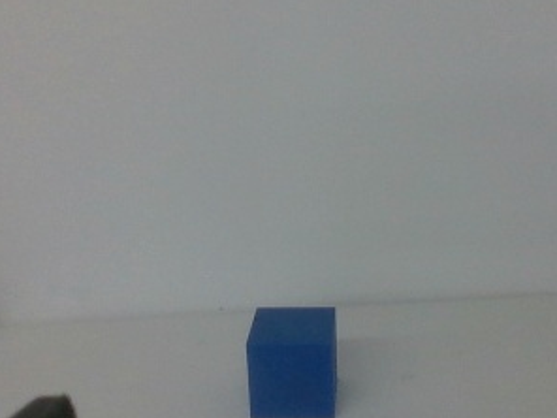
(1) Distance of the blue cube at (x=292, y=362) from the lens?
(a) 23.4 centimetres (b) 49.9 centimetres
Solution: (b) 49.9 centimetres
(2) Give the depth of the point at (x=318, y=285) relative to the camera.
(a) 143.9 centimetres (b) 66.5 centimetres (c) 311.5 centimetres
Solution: (b) 66.5 centimetres
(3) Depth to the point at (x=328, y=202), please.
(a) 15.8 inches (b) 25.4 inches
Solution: (b) 25.4 inches
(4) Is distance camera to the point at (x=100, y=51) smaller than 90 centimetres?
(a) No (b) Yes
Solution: (b) Yes
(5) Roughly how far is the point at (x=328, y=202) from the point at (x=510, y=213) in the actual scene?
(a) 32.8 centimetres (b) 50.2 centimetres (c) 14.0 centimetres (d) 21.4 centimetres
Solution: (c) 14.0 centimetres
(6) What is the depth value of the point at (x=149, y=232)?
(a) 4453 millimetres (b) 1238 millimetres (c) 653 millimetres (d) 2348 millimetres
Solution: (c) 653 millimetres
